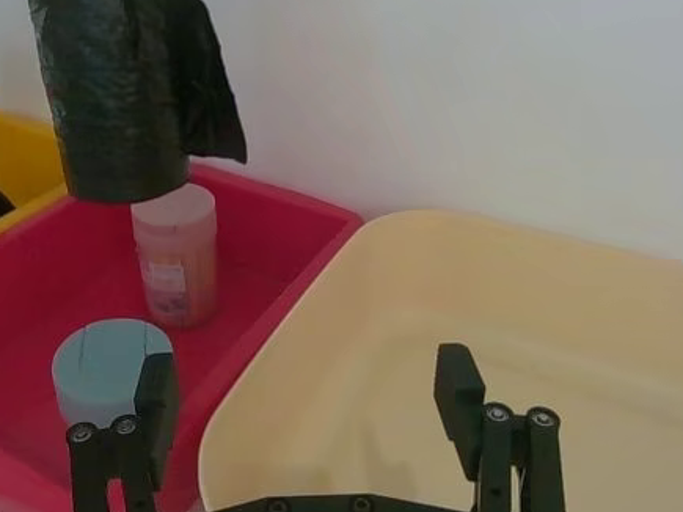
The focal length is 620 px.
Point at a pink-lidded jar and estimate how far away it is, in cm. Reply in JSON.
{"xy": [173, 225], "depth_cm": 34.6}
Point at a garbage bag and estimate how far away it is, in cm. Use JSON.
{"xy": [138, 88], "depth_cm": 20.0}
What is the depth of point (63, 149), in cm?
21.2
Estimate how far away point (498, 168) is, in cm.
35.9
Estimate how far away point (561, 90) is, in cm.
32.3
